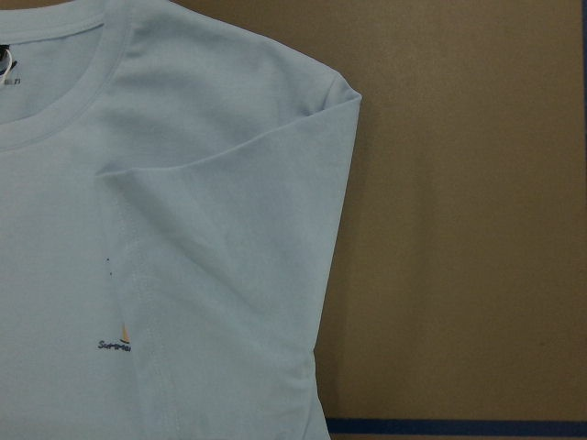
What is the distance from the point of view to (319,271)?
26.8 centimetres

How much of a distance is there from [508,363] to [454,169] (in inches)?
4.93

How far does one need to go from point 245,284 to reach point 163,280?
0.175 ft

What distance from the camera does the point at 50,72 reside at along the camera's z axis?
0.950 ft

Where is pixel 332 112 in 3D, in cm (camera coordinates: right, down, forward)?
(2.4, -6.8, 27.2)

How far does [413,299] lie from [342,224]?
65 millimetres

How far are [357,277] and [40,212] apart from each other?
215 mm

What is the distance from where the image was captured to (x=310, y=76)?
0.28 m

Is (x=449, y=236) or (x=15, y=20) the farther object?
(x=15, y=20)

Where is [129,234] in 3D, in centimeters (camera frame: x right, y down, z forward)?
(-10.8, 1.0, 27.9)

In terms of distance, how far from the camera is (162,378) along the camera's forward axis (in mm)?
271

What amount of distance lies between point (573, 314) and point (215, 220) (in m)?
0.23

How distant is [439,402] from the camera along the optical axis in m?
0.26

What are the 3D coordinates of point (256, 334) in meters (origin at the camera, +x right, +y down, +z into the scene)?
(-0.024, 0.074, 0.271)

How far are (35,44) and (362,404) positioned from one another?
0.33 metres

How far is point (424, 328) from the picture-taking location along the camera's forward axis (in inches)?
10.49

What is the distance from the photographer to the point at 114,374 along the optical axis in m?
0.28

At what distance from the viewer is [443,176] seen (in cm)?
27.0

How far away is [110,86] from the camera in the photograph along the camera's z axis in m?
0.29
